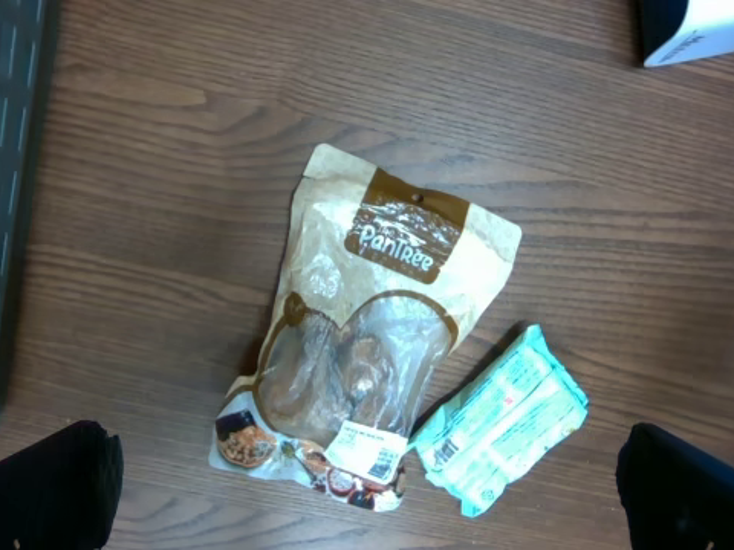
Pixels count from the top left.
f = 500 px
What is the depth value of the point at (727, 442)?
397 millimetres
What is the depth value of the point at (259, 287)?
345 millimetres
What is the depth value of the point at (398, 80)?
341 millimetres
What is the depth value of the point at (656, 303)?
378 millimetres
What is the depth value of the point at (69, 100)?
320 millimetres
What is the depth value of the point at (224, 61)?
328 millimetres
